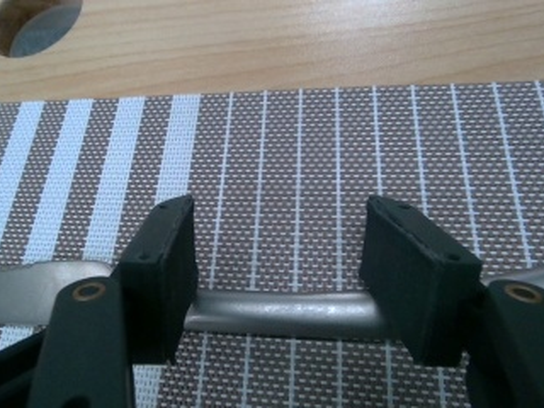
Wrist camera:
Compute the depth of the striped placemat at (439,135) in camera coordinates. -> 12.4 centimetres
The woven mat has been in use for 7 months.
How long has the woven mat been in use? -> The woven mat has been in use for 7 months.
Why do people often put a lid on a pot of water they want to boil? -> A lid traps heat, so the water boils sooner.
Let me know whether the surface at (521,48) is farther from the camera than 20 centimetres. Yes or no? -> no
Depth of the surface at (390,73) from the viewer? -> 13.4 centimetres
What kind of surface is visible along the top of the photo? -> A light wood-grain surface.
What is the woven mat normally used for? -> It is normally laid on a table to protect the surface during meals.
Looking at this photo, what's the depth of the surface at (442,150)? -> 12.2 centimetres
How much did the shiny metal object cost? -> I can't tell from the photo.
